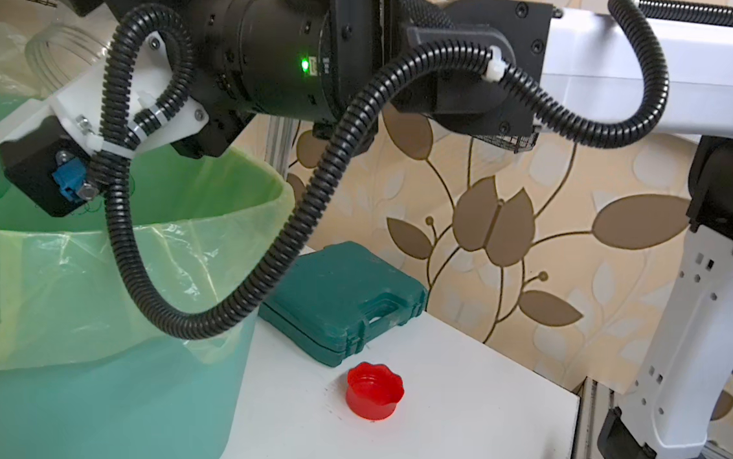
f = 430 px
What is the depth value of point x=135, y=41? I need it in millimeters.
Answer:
It's 215 millimeters away.
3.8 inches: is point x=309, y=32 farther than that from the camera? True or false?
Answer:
True.
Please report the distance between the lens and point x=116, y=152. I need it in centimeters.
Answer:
I'd estimate 22.0 centimeters.
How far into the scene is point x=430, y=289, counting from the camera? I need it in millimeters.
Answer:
Roughly 849 millimeters.
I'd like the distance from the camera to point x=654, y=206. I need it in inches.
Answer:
About 24.5 inches from the camera.
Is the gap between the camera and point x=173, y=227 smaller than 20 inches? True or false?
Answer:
True.
